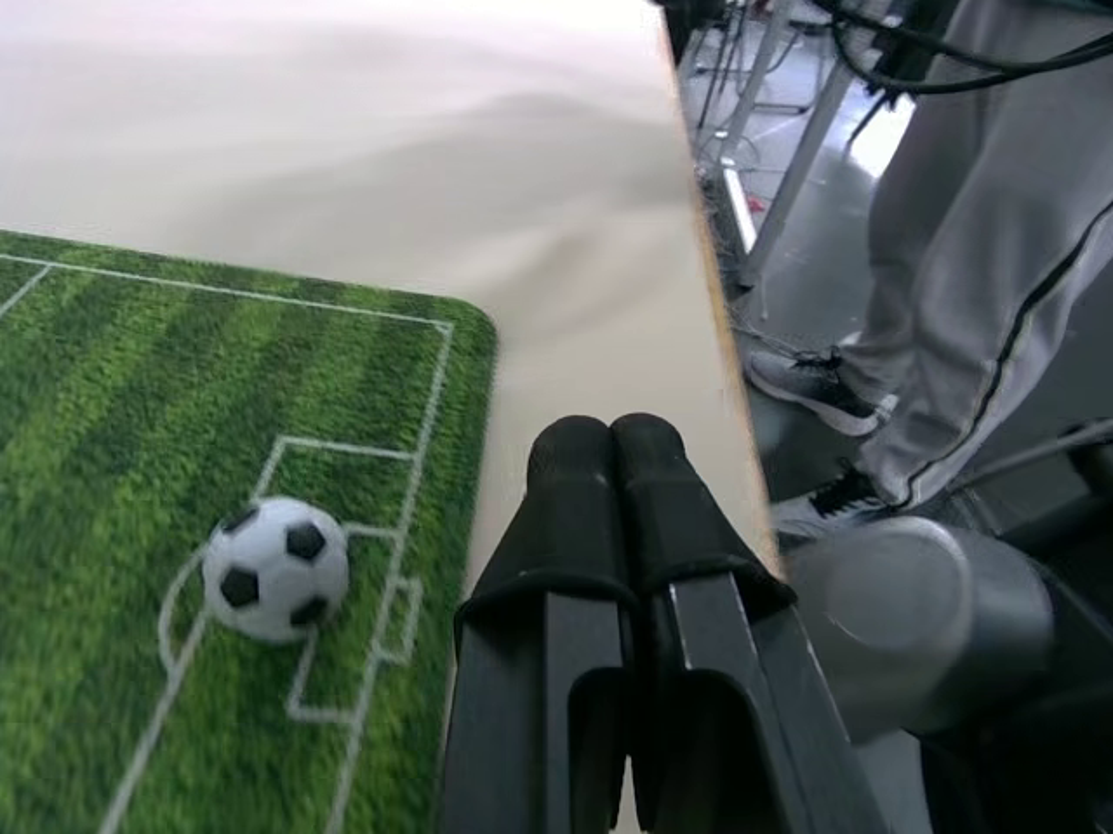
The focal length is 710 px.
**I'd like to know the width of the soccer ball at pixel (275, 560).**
~0.023 metres

